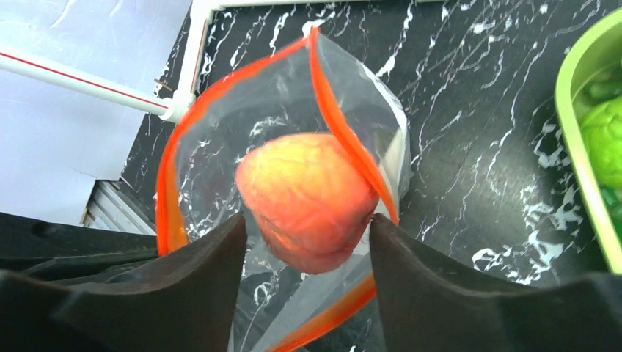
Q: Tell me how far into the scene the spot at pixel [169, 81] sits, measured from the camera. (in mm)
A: around 548 millimeters
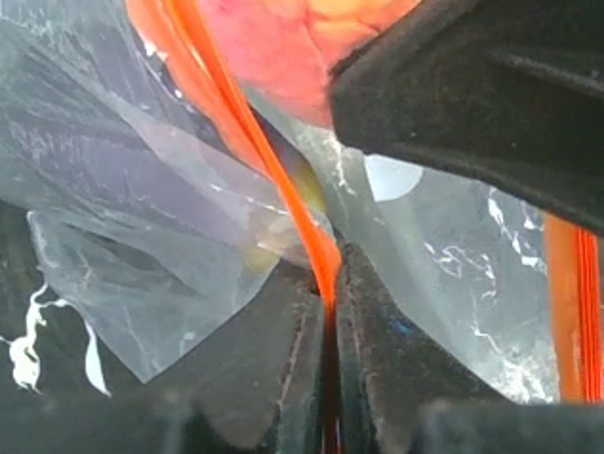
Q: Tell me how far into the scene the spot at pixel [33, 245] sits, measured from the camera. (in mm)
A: around 360 millimeters
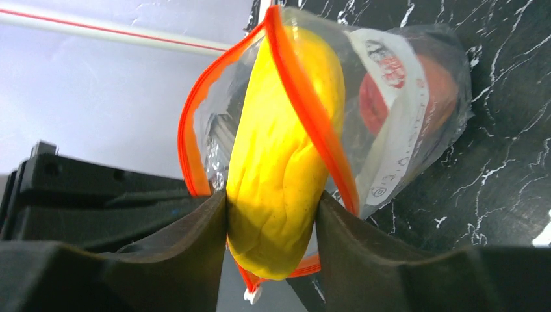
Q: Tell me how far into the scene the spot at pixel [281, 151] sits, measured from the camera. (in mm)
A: around 115 millimeters
